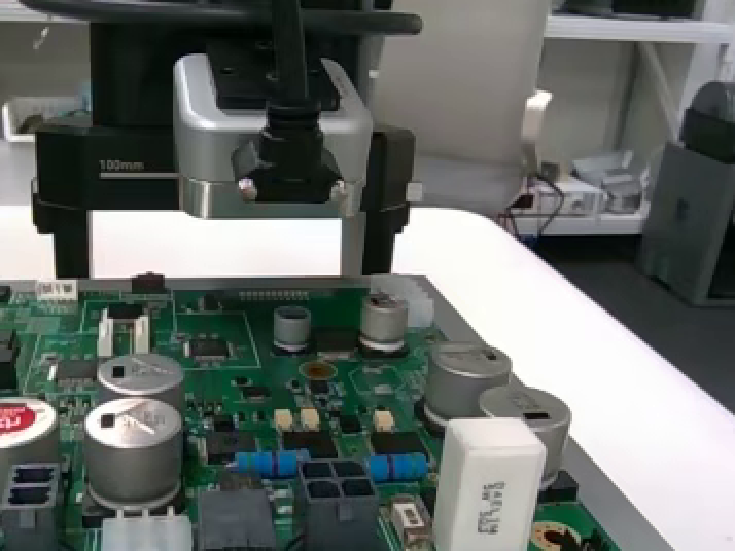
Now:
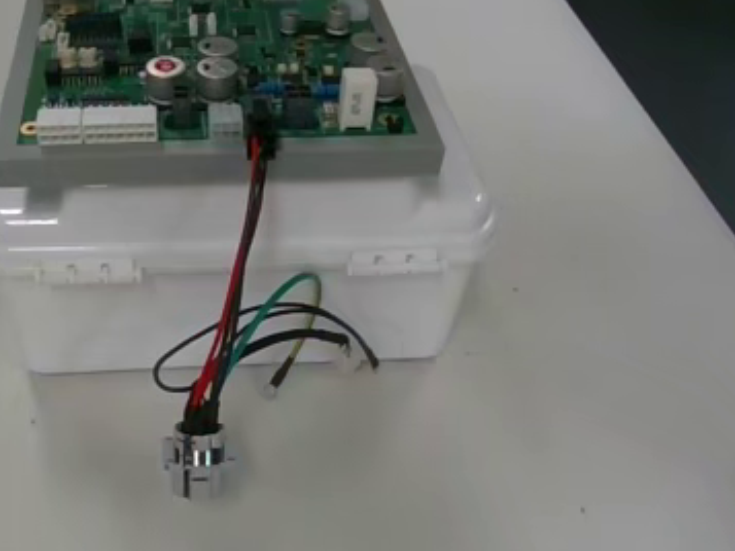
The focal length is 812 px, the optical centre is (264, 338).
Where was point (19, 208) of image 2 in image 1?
out of view
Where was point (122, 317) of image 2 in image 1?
out of view
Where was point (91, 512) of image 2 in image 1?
out of view
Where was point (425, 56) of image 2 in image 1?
hidden
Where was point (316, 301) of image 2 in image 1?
out of view
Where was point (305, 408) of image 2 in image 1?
out of view
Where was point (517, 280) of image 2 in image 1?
out of view
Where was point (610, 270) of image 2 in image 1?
out of view
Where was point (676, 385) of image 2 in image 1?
out of view
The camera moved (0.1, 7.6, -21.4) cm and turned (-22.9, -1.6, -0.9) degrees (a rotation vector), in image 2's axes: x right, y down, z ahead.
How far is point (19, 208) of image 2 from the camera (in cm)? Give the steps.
Match in image 1: out of view, so can't triangulate
Depth ~ 36.9 cm
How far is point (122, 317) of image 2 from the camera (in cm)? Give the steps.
Match in image 1: out of view, so can't triangulate
Depth ~ 40.5 cm
